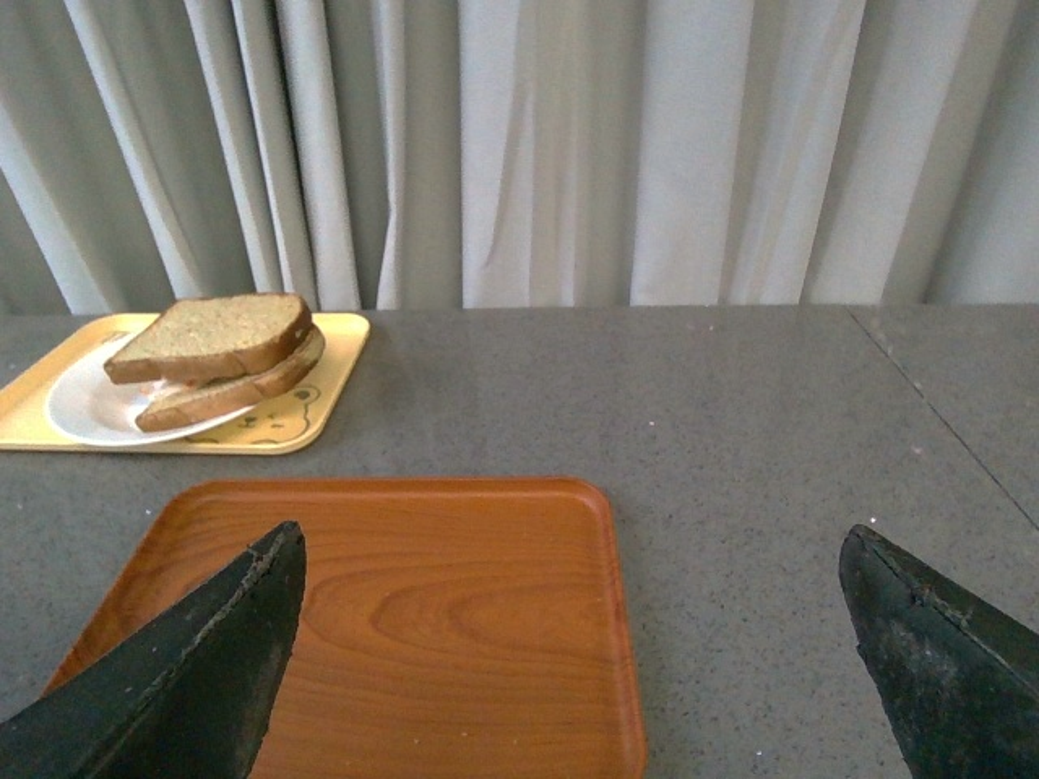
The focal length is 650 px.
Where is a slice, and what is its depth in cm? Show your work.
Position in the image: (206, 340)
Edge pixels: (127, 345), (306, 331)
Span in pixels = sqrt((306 - 127)^2 + (345 - 331)^2) = 180 px
True span ≈ 15.2 cm
Distance from the camera = focal length * true span / span in pixels = 650 * 15.2 / 180 = 54.9 cm
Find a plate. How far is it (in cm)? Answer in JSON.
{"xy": [91, 409], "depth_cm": 56.5}
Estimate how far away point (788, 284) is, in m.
0.673
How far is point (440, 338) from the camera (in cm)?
66.4
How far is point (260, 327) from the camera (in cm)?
51.0
